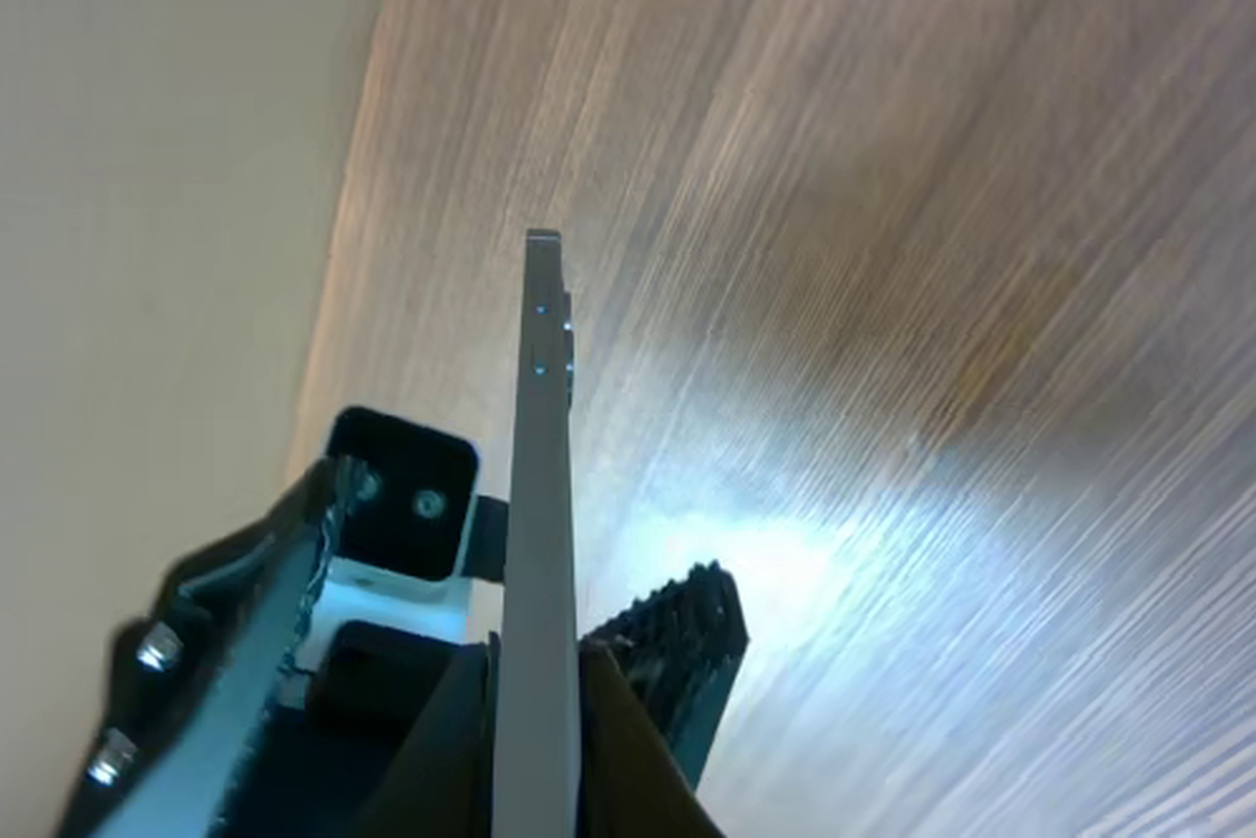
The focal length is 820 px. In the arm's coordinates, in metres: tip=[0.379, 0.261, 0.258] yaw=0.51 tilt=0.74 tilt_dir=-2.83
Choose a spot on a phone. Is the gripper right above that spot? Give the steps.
Phone: pixel (542, 439)
Going straight down, the gripper lands at: (1051, 321)
Error right in the image ~ -0.016 m
Error up in the image ~ 0.021 m (as if seen from straight overhead; perspective puts the point's pixel below the landing spot)
Image right, in the arm's axes = (cos(yaw), sin(yaw)) = (cos(0.51), sin(0.51)) = (0.873, 0.488)
Image up, in the arm's axes = (-sin(yaw), cos(yaw)) = (-0.488, 0.873)
Move = error right * image right + error up * image up = -0.016 * (0.873, 0.488) + 0.021 * (-0.488, 0.873) = (-0.024, 0.011) m
Target = tip + move = (0.379, 0.261) + (-0.024, 0.011) = (0.355, 0.272) m
Length of the move = sqrt((-0.024)**2 + 0.011**2) = 0.026 m
Lined up (within 0.02 m)? 0.026 >= 0.02, so no
